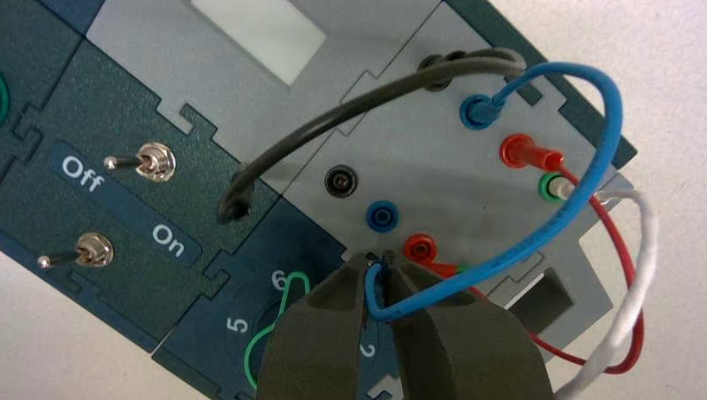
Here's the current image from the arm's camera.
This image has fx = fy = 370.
<question>Compared with the surface at (373, 352), is the surface at (378, 56) farther from the camera? Answer yes or no.</question>
<answer>No.</answer>
<question>How far away does the surface at (135, 185) sit from the point where this was shot (inches)? Just the number.</question>
<answer>6.2</answer>
<question>Using depth, how far is the surface at (556, 292) from the surface at (373, 352) (inches)? Just the number.</question>
<answer>3.6</answer>
<question>Give me the depth of the surface at (657, 129). In inches, please. Just the number.</question>
<answer>8.8</answer>
<question>Camera-to-surface at (228, 131) range (inches)? Just the number.</question>
<answer>5.9</answer>
